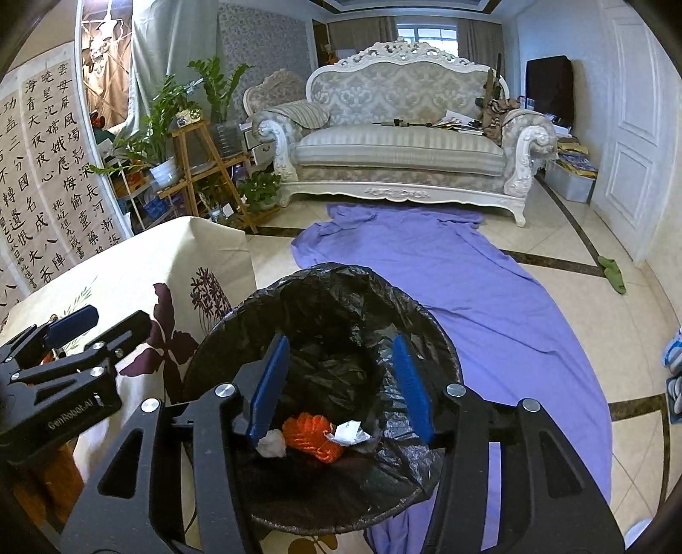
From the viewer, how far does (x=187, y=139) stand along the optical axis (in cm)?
108.1

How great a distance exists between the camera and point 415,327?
0.864ft

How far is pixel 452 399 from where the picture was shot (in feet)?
0.230

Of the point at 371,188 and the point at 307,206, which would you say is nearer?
the point at 371,188

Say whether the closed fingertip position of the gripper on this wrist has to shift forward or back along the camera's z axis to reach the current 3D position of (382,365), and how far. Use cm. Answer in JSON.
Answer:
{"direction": "forward", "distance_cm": 14.3}

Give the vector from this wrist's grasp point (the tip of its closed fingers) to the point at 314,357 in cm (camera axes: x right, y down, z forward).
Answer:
(-4.0, 7.9, 22.8)

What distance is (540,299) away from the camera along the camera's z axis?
2.909ft

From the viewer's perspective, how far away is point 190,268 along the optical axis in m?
0.302

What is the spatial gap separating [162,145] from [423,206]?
1582mm

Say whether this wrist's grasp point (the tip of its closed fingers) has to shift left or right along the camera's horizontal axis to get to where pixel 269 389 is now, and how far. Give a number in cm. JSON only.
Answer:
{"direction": "left", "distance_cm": 2.6}

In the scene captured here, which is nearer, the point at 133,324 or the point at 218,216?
the point at 133,324

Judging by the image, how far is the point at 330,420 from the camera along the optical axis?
316 mm

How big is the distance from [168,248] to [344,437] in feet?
1.043

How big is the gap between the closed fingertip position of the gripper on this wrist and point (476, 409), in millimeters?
76

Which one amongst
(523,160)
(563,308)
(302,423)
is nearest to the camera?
(302,423)

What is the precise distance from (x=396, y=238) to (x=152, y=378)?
126.4 cm

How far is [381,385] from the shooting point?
254mm

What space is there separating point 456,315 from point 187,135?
153.0 cm

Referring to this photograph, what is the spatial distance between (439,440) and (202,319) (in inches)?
12.28

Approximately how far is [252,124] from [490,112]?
62.26 inches

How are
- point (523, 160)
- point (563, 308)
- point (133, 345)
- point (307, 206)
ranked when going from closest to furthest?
point (133, 345) → point (563, 308) → point (523, 160) → point (307, 206)

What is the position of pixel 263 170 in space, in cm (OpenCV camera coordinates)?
(-78.5, -105.0, 240.3)

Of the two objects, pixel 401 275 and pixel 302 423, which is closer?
pixel 302 423

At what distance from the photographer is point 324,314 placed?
0.323m

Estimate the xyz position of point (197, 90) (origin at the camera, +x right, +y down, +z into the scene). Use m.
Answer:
(-0.773, -0.991, 0.990)

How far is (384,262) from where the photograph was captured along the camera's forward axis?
1187 millimetres

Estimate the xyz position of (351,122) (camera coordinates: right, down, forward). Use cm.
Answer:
(7.8, -118.8, 180.8)
